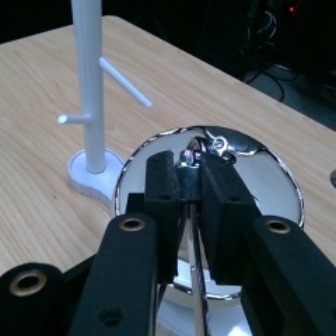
Q: which one is more distant point (196, 210) or point (41, 248)
A: point (41, 248)
Q: Quick check: how far is the bowl at (276, 189) from the post at (90, 84), in centimetres? A rough figure will do.
A: about 16 cm
Q: What's the straight distance from point (125, 192) over to point (41, 248), in centimetres? A rough figure will do.
A: about 11 cm
Q: Given point (125, 192) and point (53, 163), return the one farther from the camera.
A: point (53, 163)
Q: distance point (266, 30) and point (0, 185)
Give it in centimetres. A rough figure will do.
A: about 174 cm
Q: how far is it point (196, 210) to point (265, 133)
Give it in centimetres. A rough figure will do.
A: about 35 cm
